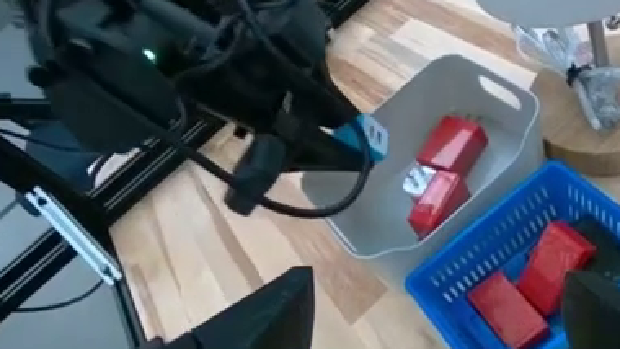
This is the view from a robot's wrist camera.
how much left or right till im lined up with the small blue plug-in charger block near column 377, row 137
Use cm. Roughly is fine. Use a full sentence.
To be in line with the small blue plug-in charger block near column 377, row 137, the fingertips should slide 2 cm left.
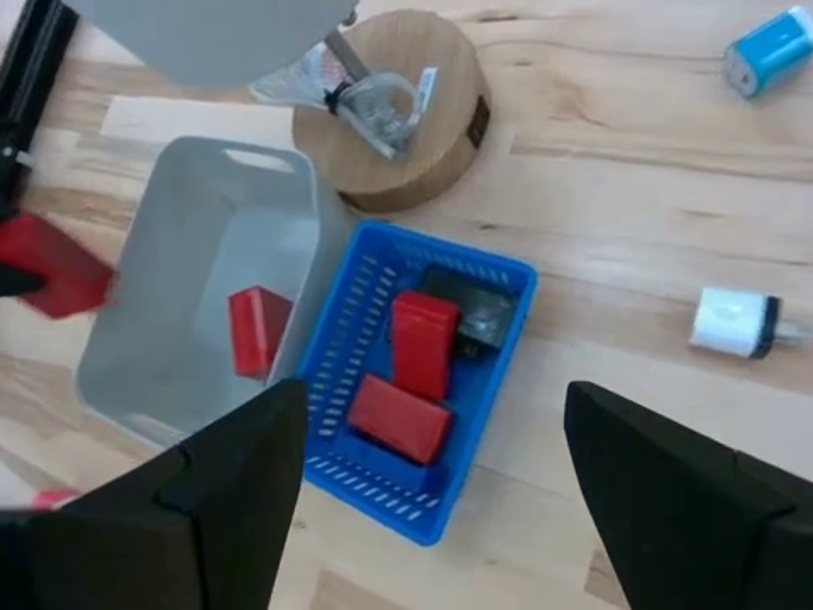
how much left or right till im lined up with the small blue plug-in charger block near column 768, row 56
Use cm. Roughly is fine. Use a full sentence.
To be in line with the small blue plug-in charger block near column 768, row 56, the fingertips should slide 19 cm right.
